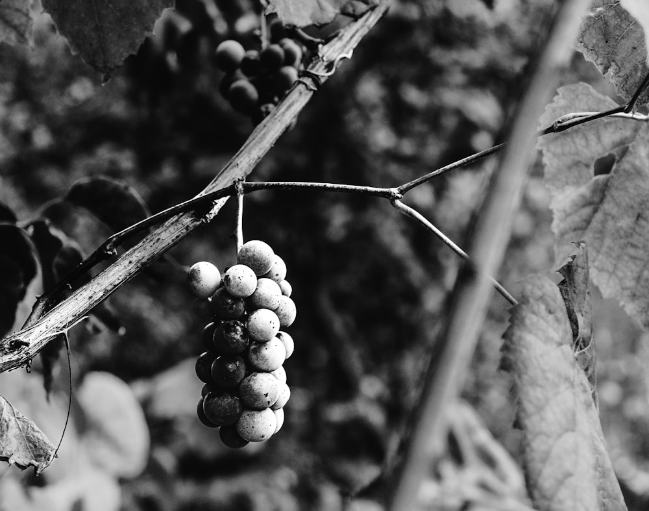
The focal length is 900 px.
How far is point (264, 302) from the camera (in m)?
0.340
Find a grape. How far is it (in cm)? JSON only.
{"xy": [259, 390], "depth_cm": 33.7}
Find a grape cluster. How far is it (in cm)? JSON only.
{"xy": [244, 343], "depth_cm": 33.7}
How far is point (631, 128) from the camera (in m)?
0.420
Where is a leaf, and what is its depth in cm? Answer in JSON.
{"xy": [579, 312], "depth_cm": 34.8}
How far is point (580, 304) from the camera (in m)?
0.350
